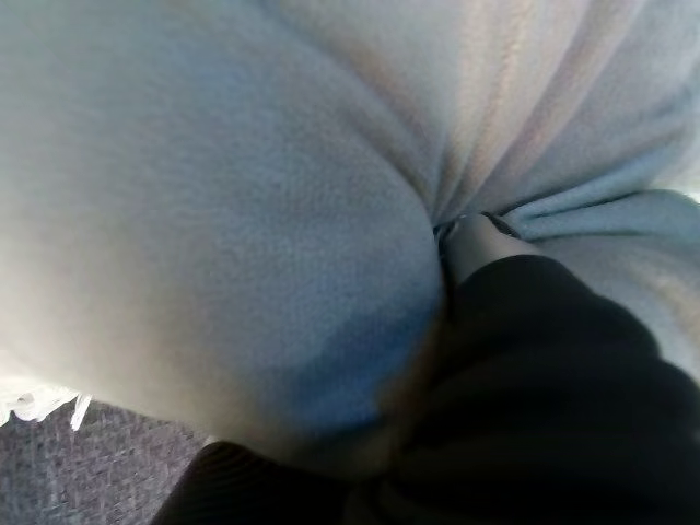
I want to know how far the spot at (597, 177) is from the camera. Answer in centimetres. Estimated at 10.3cm.
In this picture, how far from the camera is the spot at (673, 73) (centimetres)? I'd estimate 9.5cm.
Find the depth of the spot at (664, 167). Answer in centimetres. That's 10.4cm.
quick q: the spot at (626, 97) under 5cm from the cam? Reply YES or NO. NO
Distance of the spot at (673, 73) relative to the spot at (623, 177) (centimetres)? Estimated: 3.1cm.
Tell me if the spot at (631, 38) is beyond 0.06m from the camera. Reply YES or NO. YES
